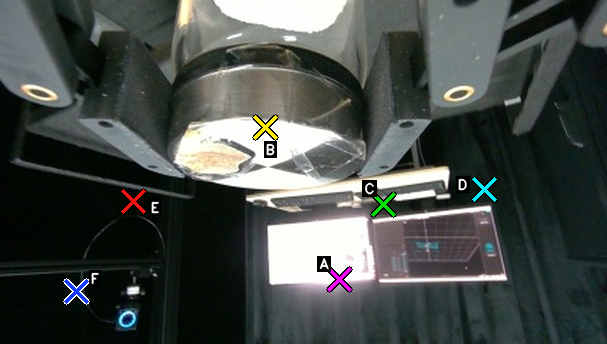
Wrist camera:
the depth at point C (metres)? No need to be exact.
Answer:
2.0 m
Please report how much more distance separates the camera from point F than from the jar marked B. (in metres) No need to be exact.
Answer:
1.0 m
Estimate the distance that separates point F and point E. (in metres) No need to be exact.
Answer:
0.4 m
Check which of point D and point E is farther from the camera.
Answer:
point D
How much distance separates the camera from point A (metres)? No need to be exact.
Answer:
1.9 m
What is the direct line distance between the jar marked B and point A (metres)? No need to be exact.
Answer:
2.0 m
